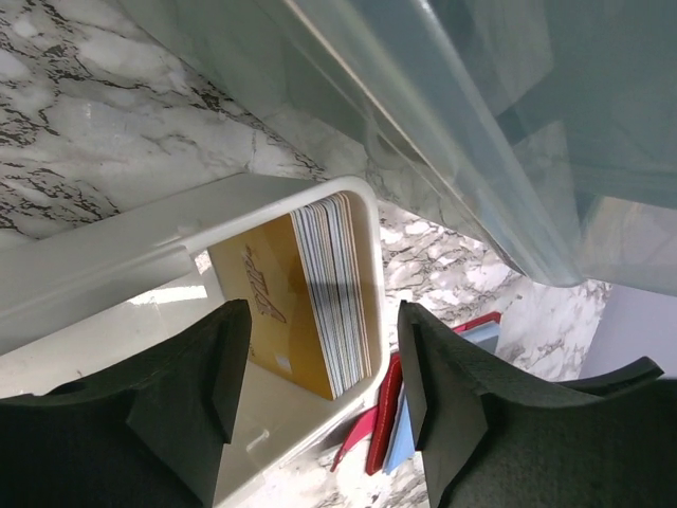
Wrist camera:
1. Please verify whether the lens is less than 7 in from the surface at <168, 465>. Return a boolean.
true
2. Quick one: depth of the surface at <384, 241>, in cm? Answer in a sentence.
Relative to the camera, the surface at <384, 241> sits at a depth of 25.2 cm.
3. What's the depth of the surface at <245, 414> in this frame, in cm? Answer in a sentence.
Measured from the camera, the surface at <245, 414> is 17.8 cm away.
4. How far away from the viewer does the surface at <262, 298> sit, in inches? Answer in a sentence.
The distance between the lens and the surface at <262, 298> is 6.7 in.
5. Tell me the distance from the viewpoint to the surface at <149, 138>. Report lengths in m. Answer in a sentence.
Along the camera's viewing axis, the surface at <149, 138> is 0.148 m out.
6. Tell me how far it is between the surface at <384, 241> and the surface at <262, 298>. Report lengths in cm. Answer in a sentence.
The 3D distance between the surface at <384, 241> and the surface at <262, 298> comes to 10.3 cm.
